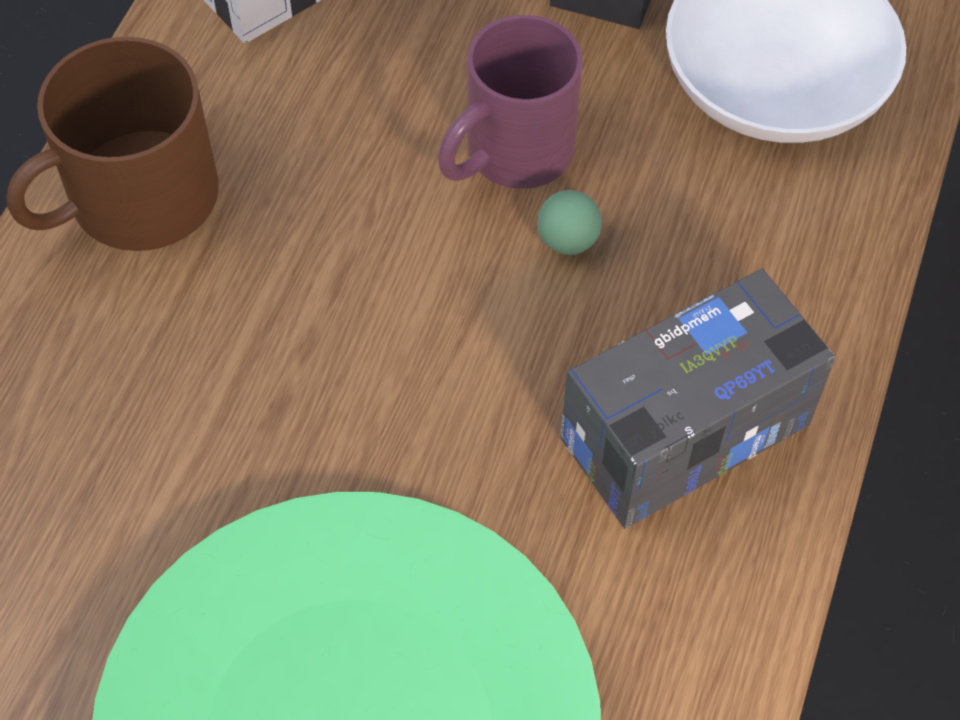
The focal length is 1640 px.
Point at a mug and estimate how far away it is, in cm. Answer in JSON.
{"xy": [121, 120], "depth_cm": 101.6}
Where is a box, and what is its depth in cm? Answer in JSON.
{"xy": [693, 396], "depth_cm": 85.1}
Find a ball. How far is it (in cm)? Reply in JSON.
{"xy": [569, 222], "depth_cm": 95.8}
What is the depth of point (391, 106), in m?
1.046
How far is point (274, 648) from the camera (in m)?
0.857
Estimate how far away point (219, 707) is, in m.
0.841
